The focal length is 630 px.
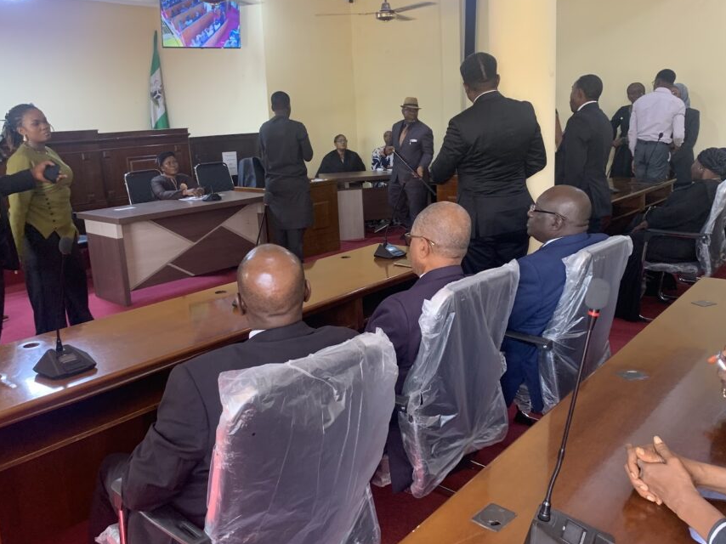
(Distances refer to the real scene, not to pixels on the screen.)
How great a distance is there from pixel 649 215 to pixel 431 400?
2.87 metres

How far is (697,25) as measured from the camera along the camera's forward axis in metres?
6.16

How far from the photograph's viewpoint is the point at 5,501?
2052 mm

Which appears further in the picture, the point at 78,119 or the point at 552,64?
the point at 78,119

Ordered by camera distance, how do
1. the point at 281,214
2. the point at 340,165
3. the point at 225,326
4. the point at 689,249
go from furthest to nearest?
1. the point at 340,165
2. the point at 281,214
3. the point at 689,249
4. the point at 225,326

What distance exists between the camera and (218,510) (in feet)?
3.86

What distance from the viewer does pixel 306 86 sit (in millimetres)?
8553

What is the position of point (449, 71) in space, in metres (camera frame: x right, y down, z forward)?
(1.12, -2.59, 8.10)

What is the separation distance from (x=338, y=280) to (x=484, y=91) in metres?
1.12

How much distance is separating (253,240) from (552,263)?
396 cm

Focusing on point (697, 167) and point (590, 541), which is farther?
point (697, 167)

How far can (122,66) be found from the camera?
8.69 meters

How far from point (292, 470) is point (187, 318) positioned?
4.12 ft

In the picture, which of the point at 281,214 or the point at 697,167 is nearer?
the point at 697,167

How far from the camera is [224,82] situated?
337 inches

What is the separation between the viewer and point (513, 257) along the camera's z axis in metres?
3.21

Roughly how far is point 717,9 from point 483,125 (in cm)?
467

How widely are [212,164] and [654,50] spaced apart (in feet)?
15.5

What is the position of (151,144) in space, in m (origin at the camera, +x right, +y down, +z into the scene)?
(-2.30, -1.40, 6.99)

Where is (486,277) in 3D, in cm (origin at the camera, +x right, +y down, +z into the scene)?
(35, 2, 176)

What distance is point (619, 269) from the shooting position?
2233 millimetres

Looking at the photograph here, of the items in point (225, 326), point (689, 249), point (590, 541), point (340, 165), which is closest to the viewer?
point (590, 541)

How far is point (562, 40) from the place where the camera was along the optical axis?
7084 mm
